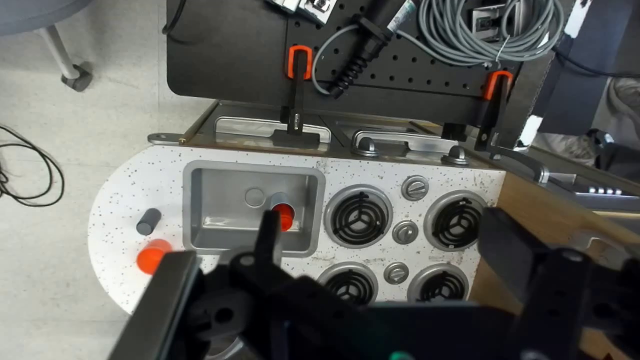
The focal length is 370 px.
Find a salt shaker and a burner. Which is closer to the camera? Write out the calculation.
Salt shaker: at (149, 221), depth ≈ 60.1 cm
Burner: at (358, 216), depth ≈ 71.3 cm
Depths: 60.1 < 71.3
Closer to the camera: salt shaker
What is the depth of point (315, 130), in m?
0.756
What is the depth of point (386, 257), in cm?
75.7
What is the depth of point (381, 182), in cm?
69.7
